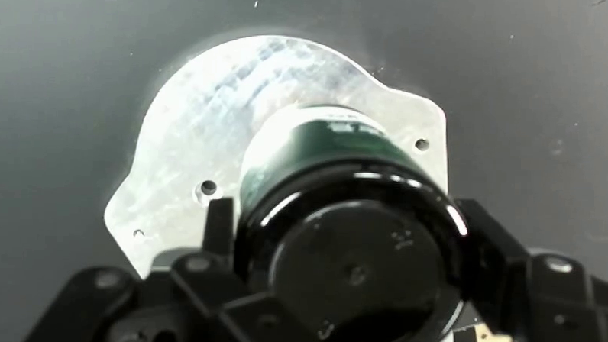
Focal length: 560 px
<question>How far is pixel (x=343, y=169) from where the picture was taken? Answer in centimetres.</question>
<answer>14.7 centimetres or so.</answer>
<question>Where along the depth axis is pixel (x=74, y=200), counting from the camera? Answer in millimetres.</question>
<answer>Around 318 millimetres.</answer>
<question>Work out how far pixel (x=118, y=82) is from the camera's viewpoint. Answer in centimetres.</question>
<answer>Its depth is about 30.0 centimetres.</answer>
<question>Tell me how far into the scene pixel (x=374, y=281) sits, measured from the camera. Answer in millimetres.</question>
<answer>It's roughly 150 millimetres from the lens.</answer>
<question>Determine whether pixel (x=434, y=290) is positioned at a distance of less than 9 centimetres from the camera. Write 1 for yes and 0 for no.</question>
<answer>0</answer>
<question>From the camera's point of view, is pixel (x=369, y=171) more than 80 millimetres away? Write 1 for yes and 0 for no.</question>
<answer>1</answer>
